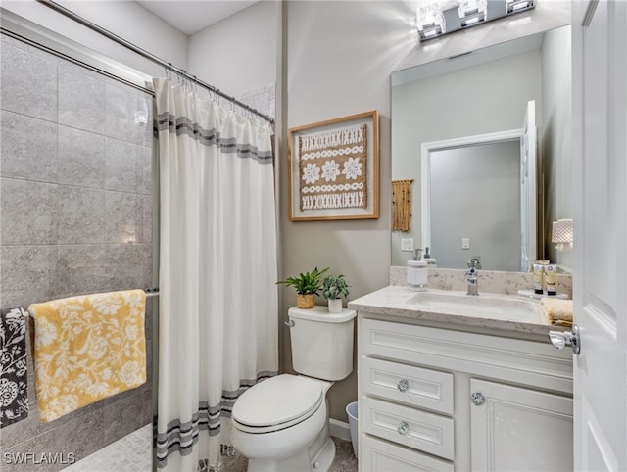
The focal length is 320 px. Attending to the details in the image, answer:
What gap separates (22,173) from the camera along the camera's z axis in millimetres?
1470

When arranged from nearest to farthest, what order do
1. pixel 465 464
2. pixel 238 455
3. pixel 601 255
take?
pixel 601 255 → pixel 465 464 → pixel 238 455

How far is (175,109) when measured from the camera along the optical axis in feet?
4.61

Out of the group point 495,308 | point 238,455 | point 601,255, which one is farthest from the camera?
point 238,455

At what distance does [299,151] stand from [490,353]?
157 cm

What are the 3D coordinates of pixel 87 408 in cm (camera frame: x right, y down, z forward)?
(-120, 92, 168)

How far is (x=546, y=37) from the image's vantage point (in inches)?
55.6

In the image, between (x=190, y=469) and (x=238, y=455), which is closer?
(x=190, y=469)

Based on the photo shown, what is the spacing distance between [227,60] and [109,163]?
1.20 m

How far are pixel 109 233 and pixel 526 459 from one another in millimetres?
2166

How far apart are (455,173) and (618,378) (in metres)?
1.32

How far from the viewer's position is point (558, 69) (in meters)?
1.37

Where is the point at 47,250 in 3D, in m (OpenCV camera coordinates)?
(-1.31, 0.07, 1.56)

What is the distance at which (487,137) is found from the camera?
1.58 metres

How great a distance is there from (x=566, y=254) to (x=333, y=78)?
5.12 ft

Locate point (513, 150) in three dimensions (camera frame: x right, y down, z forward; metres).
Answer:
(0.97, -0.41, 1.52)

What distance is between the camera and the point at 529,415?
1.04 meters

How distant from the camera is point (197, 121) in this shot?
1507 mm

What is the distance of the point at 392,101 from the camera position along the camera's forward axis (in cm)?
179

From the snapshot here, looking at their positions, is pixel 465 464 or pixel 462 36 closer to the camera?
pixel 465 464

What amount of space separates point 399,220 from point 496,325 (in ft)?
2.69

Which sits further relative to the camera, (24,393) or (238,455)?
(238,455)

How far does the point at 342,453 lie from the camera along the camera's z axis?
1760 millimetres
